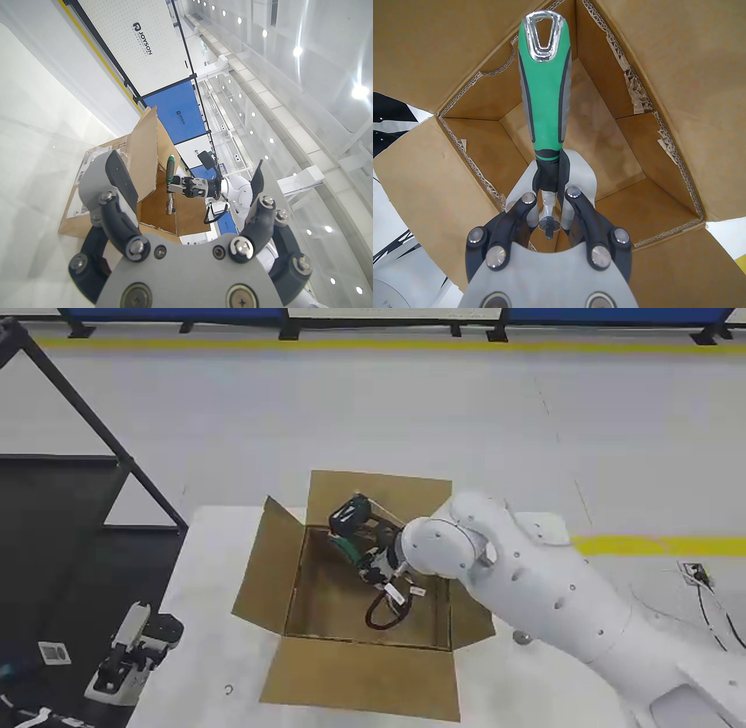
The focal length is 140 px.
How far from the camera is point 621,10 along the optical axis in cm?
11.5

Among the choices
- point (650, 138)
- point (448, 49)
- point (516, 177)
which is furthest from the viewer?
point (516, 177)

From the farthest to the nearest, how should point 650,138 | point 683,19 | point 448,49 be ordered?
point 650,138
point 448,49
point 683,19

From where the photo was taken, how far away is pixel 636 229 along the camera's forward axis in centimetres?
20.3

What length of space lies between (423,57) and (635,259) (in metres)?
0.33

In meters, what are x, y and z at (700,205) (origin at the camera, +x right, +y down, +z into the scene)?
(0.177, 0.059, 0.153)

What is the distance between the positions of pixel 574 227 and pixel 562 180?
0.03 m

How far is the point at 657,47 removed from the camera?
0.11 m

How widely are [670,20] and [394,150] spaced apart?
1.149ft

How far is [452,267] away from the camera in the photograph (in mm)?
195

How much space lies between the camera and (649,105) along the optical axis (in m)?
0.14

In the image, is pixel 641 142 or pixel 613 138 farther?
pixel 613 138

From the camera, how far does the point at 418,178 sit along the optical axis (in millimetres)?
189

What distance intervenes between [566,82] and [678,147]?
14.5 cm

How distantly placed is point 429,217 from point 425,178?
55 millimetres

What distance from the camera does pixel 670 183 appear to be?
19.5cm

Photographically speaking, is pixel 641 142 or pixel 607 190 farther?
pixel 607 190

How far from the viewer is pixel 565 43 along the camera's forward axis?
0.223 ft

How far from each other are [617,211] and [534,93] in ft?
0.87

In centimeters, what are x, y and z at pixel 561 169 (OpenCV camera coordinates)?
(0.6, 1.1, 10.9)

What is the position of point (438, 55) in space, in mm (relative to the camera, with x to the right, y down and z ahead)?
(-116, -103, 134)

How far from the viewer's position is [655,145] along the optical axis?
18.0 cm
